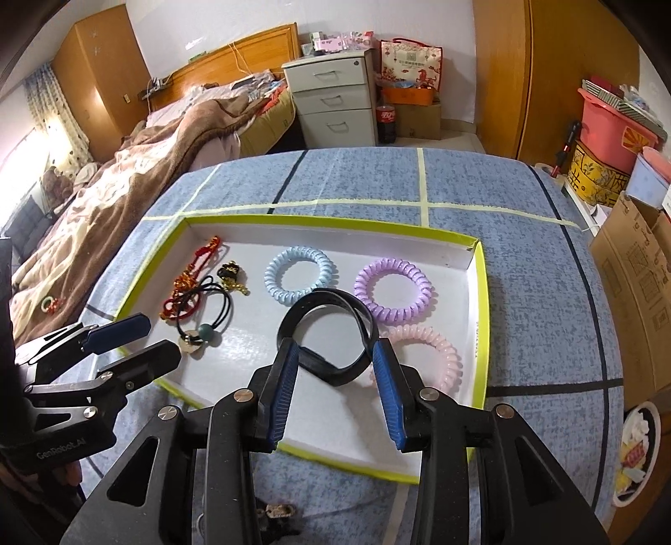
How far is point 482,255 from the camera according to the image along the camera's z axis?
145 millimetres

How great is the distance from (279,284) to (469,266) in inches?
5.69

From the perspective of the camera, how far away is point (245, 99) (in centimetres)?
100.9

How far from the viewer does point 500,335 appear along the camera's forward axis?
144 millimetres

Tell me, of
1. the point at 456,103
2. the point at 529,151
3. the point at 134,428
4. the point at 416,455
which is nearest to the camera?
the point at 416,455

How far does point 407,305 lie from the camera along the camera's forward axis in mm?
169

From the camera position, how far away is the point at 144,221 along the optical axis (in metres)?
0.322

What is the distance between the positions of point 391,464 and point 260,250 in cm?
19.8

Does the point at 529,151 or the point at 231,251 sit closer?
the point at 231,251

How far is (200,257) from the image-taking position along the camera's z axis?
23.7 cm

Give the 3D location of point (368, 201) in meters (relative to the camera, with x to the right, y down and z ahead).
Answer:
(0.034, -0.078, 0.241)

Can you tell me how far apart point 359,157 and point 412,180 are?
0.265 feet

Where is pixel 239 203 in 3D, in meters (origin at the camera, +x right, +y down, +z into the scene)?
(-0.111, -0.092, 0.282)

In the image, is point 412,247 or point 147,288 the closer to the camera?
point 412,247

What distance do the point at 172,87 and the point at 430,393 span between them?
7.879ft

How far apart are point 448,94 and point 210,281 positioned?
1.706m

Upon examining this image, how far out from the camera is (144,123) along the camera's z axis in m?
1.365

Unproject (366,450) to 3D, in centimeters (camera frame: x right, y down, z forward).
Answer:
(1.8, 9.4, 12.1)

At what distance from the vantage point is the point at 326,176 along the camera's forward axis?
279 millimetres

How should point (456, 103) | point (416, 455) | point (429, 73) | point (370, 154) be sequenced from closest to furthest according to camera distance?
point (416, 455), point (370, 154), point (429, 73), point (456, 103)

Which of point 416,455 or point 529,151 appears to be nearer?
point 416,455

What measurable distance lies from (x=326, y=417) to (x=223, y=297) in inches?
5.01

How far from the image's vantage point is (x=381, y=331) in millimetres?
160
